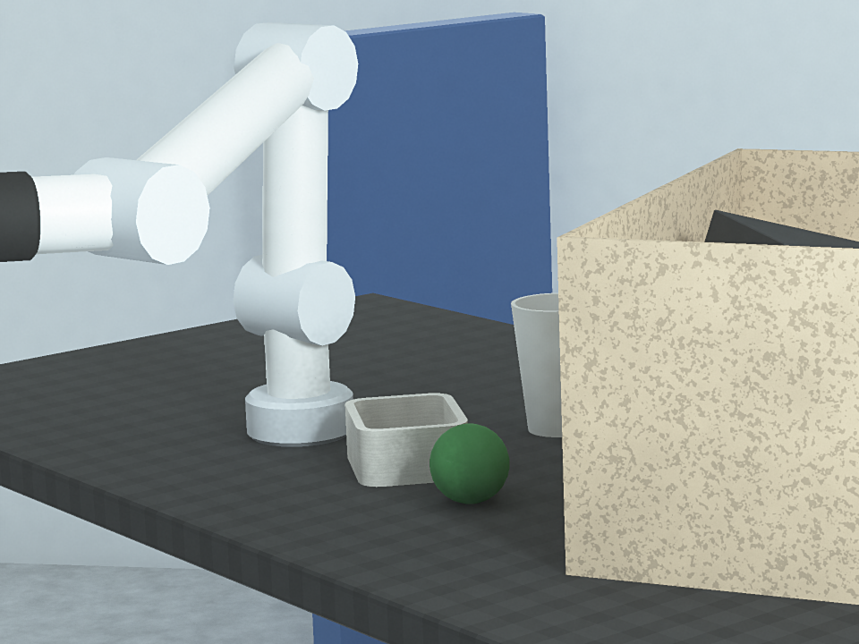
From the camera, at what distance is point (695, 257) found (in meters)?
1.48

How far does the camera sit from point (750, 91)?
4073 mm

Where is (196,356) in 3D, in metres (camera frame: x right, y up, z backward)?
(-0.212, -0.031, -2.217)

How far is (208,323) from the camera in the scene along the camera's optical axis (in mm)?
4364

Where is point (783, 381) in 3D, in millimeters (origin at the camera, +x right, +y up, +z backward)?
(214, -36, -1475)

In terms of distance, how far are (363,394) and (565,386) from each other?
0.54 metres

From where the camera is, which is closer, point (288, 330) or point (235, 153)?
point (235, 153)

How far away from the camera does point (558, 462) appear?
182.3 cm

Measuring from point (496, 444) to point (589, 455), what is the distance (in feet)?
0.58

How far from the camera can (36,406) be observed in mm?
2054

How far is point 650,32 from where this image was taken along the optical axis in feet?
13.41

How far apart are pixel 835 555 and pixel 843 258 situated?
185 millimetres

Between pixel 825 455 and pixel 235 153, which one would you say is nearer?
pixel 825 455

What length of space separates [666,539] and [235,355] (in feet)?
2.51

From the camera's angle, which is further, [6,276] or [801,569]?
[6,276]

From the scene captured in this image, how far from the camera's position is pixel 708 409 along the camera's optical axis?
1.50 metres

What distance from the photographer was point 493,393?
2.04 metres
